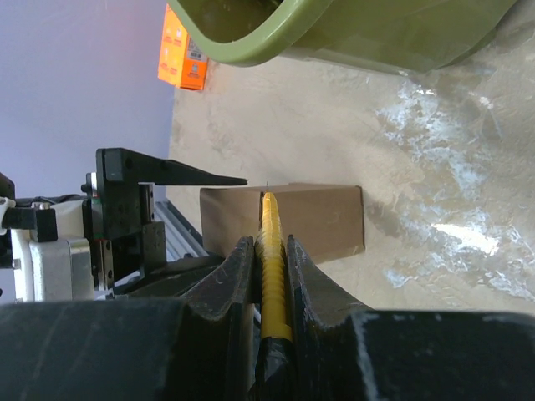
**distance camera the box at (322, 215)**
It's roughly 26.9 cm from the lens.

**For alignment with the box at (322, 215), is a left correction of the hand required?**
no

